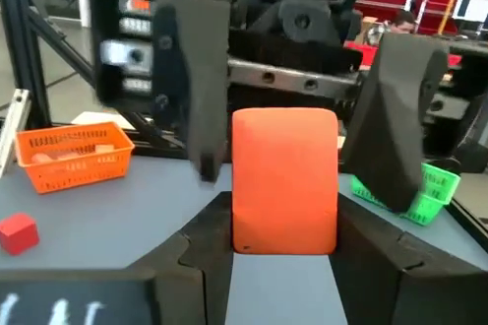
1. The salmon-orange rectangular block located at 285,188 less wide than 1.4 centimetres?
no
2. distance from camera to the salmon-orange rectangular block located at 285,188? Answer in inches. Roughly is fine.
In camera coordinates, the salmon-orange rectangular block located at 285,188 has a depth of 4 inches.
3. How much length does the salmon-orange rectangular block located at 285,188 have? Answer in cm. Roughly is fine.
Judging from the image, the salmon-orange rectangular block located at 285,188 is about 4 centimetres long.
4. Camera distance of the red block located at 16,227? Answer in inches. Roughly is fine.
The depth of the red block located at 16,227 is 14 inches.
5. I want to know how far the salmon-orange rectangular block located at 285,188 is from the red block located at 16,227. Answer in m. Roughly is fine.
distance from the salmon-orange rectangular block located at 285,188 to the red block located at 16,227 is roughly 0.37 metres
